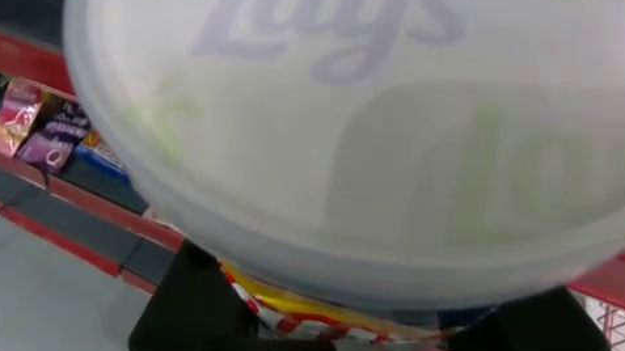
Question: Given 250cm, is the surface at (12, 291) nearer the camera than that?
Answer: yes

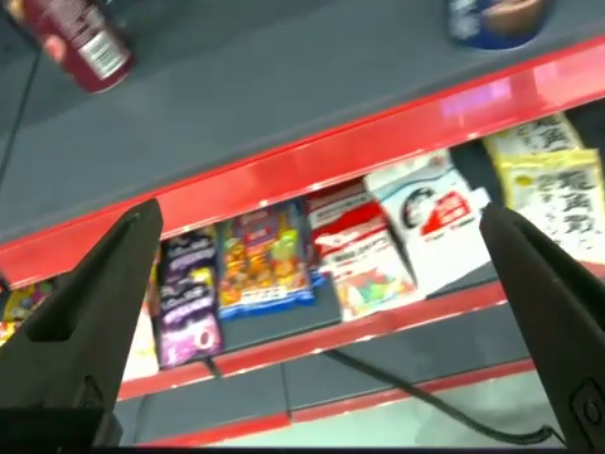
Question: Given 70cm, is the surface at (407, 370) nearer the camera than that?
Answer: no

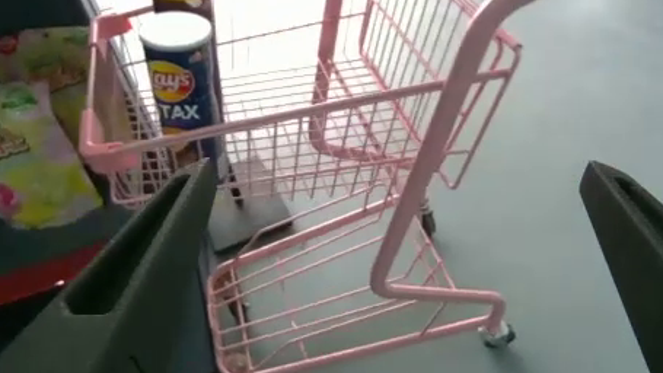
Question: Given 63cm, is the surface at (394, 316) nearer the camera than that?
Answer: no

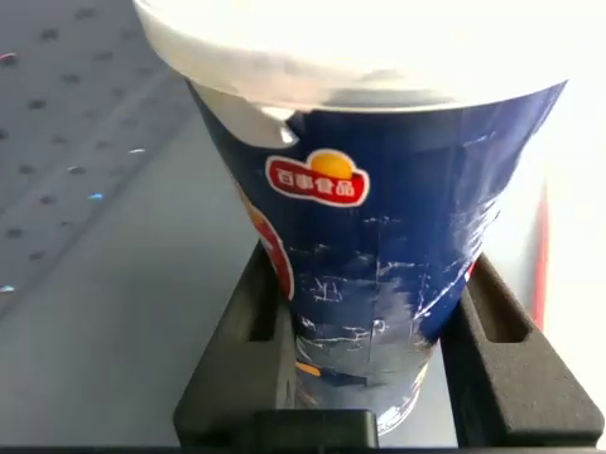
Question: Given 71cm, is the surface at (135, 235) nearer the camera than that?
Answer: yes

